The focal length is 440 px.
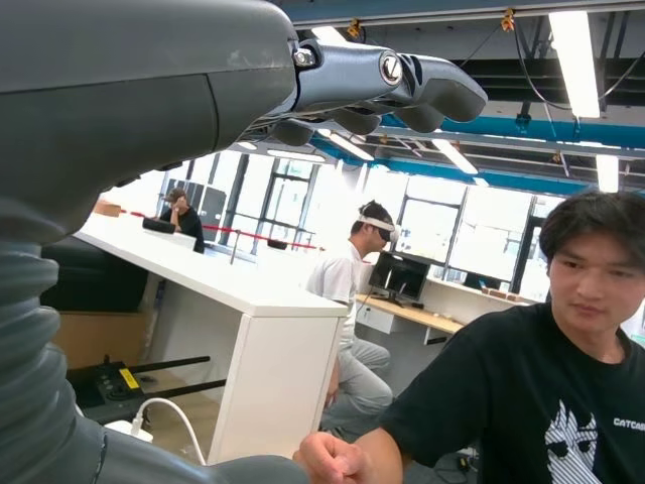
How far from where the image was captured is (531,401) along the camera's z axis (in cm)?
68.7

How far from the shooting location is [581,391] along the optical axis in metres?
0.68

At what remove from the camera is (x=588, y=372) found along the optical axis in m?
0.69

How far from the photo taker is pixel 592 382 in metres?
0.68

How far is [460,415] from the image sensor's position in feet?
2.26

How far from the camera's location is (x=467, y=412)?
0.69 metres
